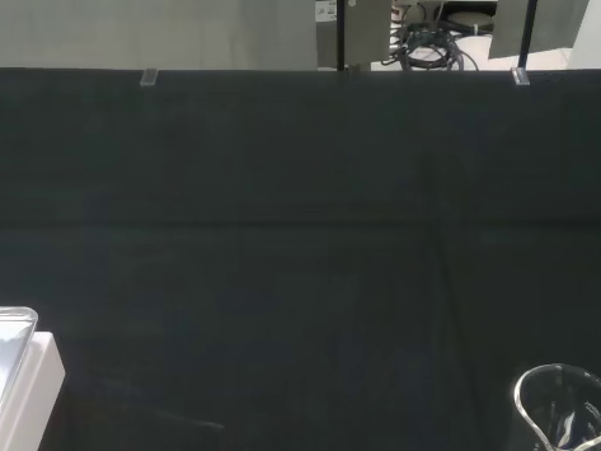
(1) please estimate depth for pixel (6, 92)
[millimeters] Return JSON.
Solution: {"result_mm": 1043}
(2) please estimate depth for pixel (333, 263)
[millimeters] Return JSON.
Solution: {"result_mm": 770}
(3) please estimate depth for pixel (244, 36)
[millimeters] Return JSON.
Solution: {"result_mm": 1642}
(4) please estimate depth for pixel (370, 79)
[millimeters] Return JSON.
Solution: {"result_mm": 1061}
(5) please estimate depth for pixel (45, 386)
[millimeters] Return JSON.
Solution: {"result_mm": 622}
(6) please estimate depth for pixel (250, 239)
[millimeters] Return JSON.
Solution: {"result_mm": 800}
